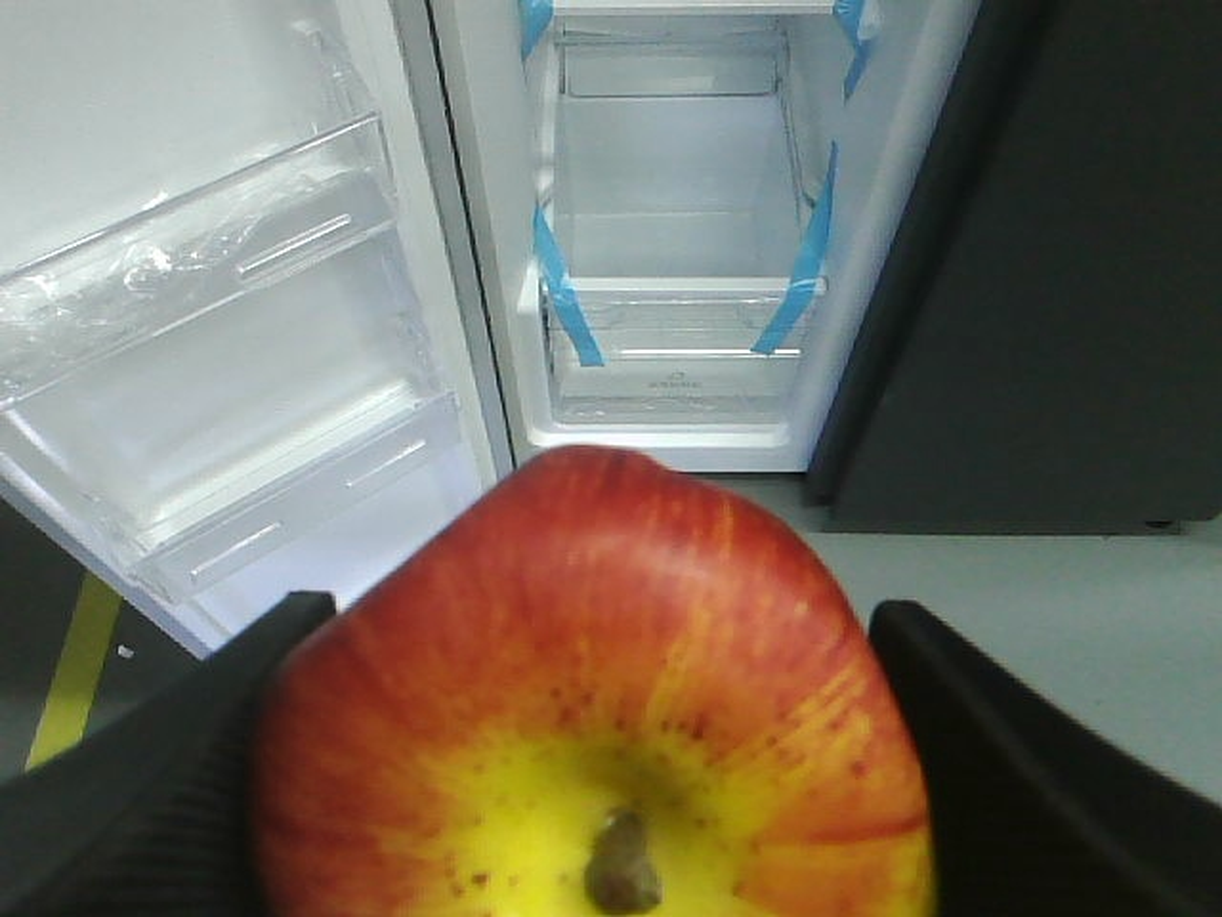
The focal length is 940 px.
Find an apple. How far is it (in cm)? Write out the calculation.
Location: (592, 648)
Edges: (279, 682), (884, 682)
Size in pixels = 884 - 279 = 605 px
True size ≈ 5.8 cm
Depth = focal length × true size / size in pixels = 940 × 5.8 / 605 = 9.0 cm
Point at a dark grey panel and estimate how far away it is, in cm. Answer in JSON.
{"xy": [1072, 266], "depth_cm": 76.6}
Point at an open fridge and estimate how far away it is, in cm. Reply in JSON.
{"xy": [669, 232], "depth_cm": 129.8}
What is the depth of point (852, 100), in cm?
87.4
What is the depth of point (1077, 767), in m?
0.08
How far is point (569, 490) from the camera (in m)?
0.10
